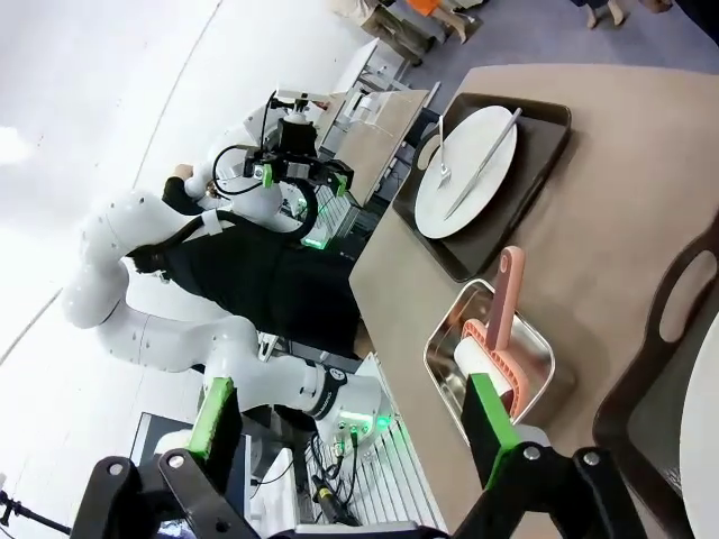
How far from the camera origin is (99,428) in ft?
9.42

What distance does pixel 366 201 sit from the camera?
1.79m

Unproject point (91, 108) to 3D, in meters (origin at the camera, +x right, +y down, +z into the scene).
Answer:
(-3.021, -1.887, 3.609)

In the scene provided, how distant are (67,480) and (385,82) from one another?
4607mm

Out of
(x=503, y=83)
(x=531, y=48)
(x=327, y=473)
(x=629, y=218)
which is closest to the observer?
(x=629, y=218)

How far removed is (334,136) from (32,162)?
12.076 feet

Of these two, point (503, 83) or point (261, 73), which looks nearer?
point (503, 83)

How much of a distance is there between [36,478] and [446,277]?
3515 millimetres

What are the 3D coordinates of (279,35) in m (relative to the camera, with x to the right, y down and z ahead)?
(-0.881, -2.609, 3.834)

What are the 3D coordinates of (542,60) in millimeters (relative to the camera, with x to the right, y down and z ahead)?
(1108, -1321, 2081)

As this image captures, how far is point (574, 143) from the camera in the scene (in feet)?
1.53

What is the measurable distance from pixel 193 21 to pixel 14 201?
121.75 inches

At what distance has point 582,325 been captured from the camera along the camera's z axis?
1.207ft

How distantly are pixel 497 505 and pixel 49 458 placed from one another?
375.4 cm

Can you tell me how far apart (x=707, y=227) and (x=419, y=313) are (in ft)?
1.49

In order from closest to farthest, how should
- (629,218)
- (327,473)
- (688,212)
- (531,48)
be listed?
(688,212), (629,218), (327,473), (531,48)

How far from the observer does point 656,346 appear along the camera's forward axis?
10.47 inches

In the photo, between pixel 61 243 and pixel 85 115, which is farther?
pixel 61 243

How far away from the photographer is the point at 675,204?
0.999 ft

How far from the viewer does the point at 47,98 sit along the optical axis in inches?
132.91

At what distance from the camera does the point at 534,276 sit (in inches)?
17.98

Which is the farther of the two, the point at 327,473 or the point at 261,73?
the point at 261,73

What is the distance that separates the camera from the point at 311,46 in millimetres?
3977
